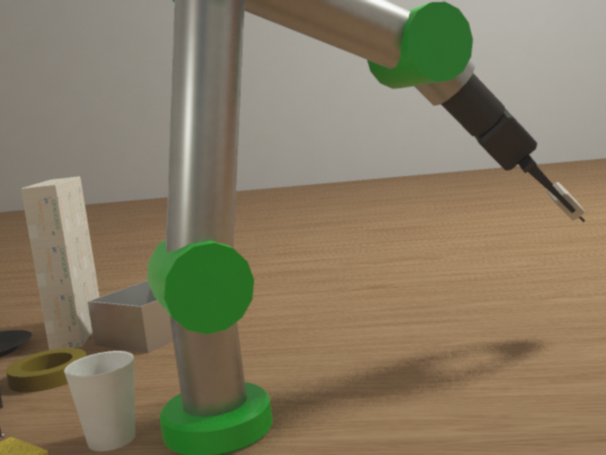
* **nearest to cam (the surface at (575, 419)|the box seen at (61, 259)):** surface at (575, 419)
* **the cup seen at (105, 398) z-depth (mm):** 715
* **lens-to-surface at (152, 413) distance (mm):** 817
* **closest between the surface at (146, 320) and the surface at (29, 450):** surface at (29, 450)
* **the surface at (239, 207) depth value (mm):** 2847
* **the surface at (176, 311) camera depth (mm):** 664
